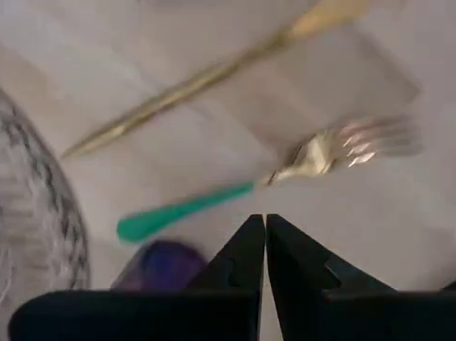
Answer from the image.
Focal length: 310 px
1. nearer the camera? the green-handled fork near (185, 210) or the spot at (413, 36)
The spot at (413, 36)
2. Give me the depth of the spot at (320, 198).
19.9 cm
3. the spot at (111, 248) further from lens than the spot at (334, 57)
Yes
